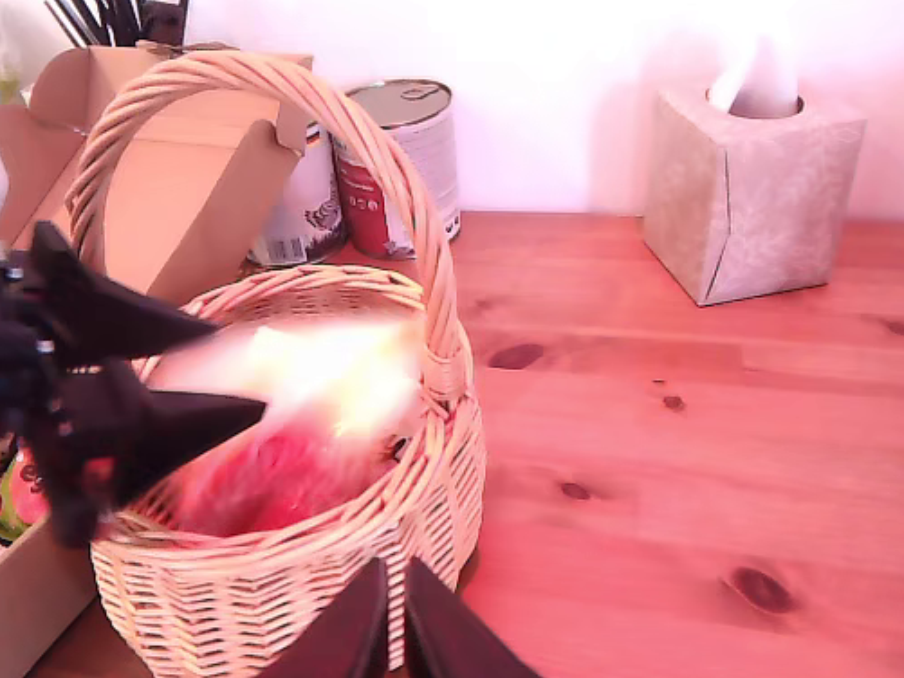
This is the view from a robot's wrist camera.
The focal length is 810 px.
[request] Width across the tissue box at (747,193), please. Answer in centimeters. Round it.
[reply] 14 centimeters
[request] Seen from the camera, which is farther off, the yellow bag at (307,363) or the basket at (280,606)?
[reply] the yellow bag
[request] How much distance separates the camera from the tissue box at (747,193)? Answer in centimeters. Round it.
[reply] 54 centimeters
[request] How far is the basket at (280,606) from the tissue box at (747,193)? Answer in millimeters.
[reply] 414 millimeters
